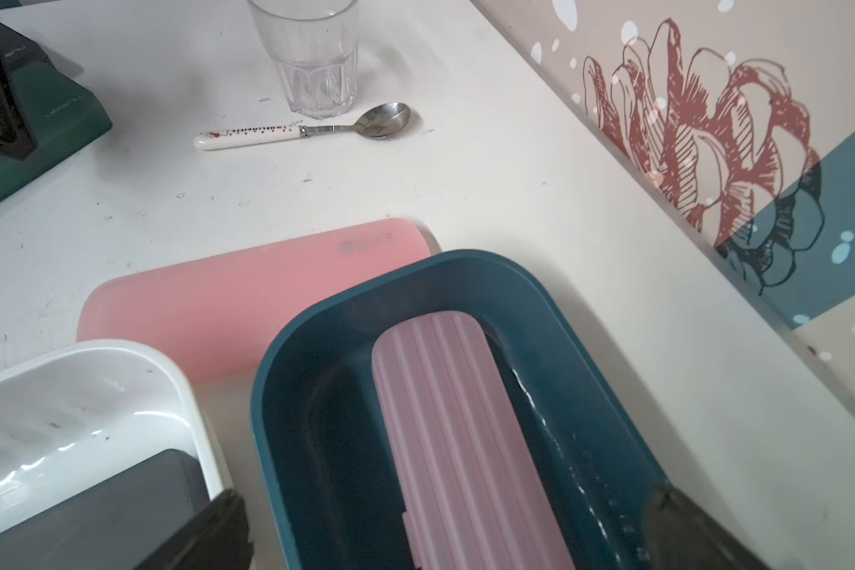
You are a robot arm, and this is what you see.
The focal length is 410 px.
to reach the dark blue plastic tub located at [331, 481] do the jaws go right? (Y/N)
N
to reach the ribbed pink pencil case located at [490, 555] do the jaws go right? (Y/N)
Y
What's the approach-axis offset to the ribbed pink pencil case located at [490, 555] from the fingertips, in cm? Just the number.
6.3
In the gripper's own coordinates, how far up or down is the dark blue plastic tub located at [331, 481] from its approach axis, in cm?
11.3 down
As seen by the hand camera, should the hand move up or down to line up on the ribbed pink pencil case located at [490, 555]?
down
